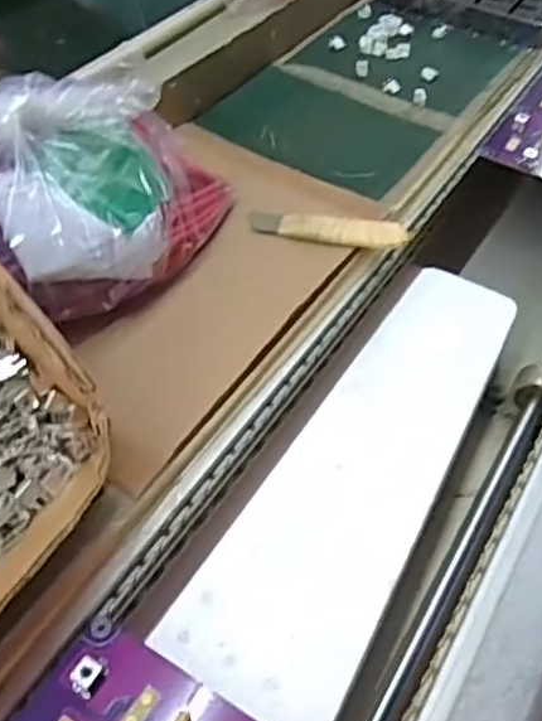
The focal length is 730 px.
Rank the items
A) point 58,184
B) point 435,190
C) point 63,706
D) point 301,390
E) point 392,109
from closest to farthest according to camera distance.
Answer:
1. point 63,706
2. point 58,184
3. point 301,390
4. point 435,190
5. point 392,109

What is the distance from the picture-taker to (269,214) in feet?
1.686

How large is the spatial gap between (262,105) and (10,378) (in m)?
0.367

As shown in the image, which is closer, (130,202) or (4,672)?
(4,672)

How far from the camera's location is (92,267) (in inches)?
16.19

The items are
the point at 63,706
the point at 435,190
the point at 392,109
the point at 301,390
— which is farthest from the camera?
the point at 392,109

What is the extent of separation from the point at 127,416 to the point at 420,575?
209mm

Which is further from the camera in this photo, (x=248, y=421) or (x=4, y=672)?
(x=248, y=421)

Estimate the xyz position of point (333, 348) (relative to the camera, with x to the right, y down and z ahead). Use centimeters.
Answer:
(4.2, -0.8, 48.7)

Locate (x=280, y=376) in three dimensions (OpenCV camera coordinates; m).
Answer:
(0.006, 0.009, 0.438)

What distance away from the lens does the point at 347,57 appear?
67.1 centimetres

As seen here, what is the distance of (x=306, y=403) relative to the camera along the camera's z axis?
1.551 ft

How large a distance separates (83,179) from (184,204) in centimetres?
6.8

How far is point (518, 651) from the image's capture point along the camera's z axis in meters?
0.325

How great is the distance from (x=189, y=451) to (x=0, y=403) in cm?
9.7

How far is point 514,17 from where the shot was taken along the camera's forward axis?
2.270 ft

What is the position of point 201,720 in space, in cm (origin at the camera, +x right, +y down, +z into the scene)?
(-2.9, 15.2, 31.8)

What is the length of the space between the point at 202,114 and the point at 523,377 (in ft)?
1.083

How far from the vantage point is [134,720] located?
0.319 m

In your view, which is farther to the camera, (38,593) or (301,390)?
(301,390)

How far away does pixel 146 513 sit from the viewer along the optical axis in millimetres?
372

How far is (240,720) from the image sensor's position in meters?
0.321

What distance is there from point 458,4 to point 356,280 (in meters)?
0.415
